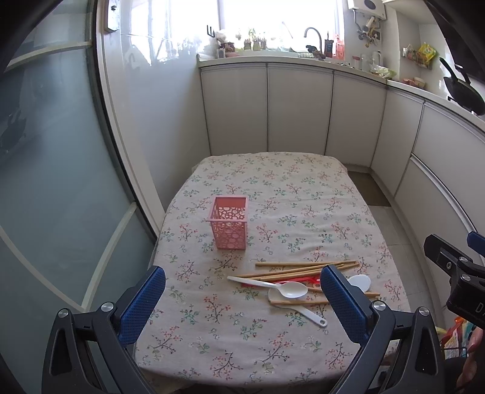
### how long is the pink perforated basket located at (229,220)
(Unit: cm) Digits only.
12.0

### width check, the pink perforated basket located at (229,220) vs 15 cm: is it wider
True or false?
False.

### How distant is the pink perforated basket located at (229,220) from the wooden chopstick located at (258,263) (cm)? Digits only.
11.6

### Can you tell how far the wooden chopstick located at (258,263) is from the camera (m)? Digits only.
0.392

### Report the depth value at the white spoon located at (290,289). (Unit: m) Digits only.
0.340

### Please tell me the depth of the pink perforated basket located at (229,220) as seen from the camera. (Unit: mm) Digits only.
356

